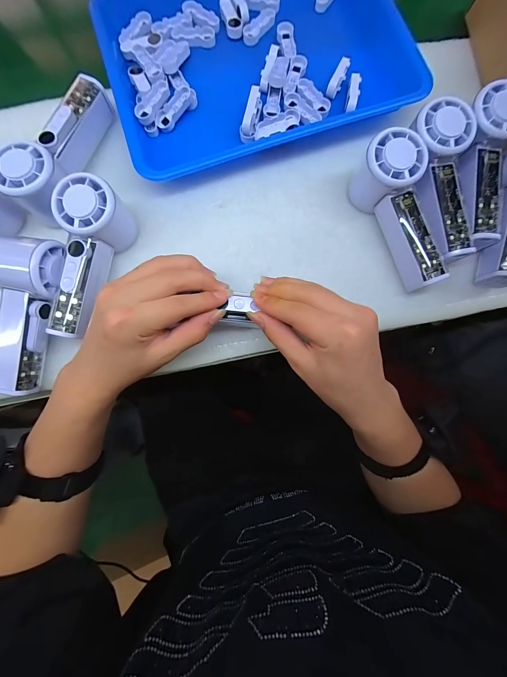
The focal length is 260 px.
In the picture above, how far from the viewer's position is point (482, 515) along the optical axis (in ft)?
0.87

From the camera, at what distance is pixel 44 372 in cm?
28.0

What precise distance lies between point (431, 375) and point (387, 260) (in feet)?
0.89

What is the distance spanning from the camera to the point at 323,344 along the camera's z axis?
203 millimetres

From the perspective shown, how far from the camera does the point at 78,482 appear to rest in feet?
0.86

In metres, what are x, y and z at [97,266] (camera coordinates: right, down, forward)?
(-0.158, -0.073, 0.267)

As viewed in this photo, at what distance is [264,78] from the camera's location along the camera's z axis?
0.30 metres

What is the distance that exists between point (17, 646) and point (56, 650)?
0.03 meters

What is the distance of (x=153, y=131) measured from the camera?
303 mm

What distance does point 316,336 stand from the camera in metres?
0.21

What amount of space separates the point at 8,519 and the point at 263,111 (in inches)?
19.36

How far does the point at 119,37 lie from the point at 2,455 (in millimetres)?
467

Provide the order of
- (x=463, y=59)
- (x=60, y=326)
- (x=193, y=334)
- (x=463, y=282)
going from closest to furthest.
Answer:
(x=193, y=334), (x=60, y=326), (x=463, y=282), (x=463, y=59)

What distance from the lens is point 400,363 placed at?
499 mm

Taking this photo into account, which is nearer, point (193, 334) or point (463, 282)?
point (193, 334)

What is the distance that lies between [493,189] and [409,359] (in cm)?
29.2

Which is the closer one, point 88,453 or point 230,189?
point 88,453

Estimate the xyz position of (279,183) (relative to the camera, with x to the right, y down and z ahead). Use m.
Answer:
(0.031, -0.182, 0.309)

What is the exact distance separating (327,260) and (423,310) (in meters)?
0.12

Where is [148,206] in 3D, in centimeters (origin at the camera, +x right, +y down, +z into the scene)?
(-12.2, -15.2, 30.5)

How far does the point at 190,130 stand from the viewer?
0.31 meters

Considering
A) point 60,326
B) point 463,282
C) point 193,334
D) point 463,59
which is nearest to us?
point 193,334

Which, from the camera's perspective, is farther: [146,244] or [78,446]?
[146,244]
